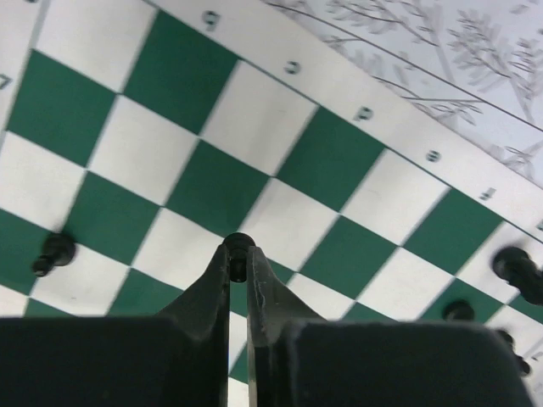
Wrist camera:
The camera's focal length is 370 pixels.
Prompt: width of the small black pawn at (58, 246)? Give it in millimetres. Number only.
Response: 13

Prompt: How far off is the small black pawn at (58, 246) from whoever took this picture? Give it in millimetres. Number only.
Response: 169

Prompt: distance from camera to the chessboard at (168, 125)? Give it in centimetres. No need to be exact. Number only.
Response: 16

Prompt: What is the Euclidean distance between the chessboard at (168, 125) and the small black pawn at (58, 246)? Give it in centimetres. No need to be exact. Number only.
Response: 8

